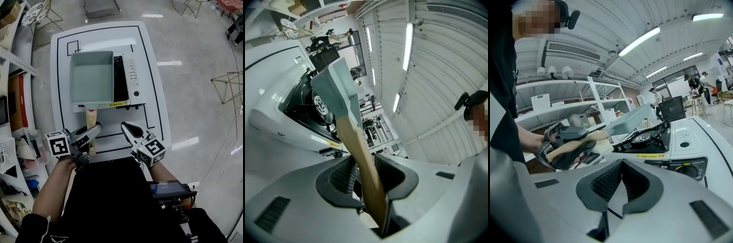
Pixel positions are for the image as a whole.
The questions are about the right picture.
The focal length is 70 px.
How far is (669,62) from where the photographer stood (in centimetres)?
242.0

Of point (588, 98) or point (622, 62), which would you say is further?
point (622, 62)

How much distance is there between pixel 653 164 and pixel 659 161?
0.054 ft

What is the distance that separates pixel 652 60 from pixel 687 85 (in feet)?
9.208

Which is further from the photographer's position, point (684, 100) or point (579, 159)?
point (684, 100)

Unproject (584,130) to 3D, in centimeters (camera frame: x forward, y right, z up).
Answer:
(14.7, -5.5, -1.8)

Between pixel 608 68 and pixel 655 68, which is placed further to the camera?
pixel 655 68

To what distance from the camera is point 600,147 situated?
3.425ft

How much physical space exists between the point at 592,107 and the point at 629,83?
2859 millimetres

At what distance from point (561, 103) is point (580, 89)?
63.2cm

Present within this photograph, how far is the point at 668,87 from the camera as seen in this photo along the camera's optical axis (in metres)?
3.458

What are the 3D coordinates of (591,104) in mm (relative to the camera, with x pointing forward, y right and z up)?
(1216, -350, 295)

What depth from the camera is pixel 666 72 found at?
3.248 m

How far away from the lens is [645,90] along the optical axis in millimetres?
4174

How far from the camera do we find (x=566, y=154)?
0.148 m

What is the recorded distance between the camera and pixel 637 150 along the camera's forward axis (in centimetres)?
21.0

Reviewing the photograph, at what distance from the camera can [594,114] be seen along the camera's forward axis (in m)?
1.978
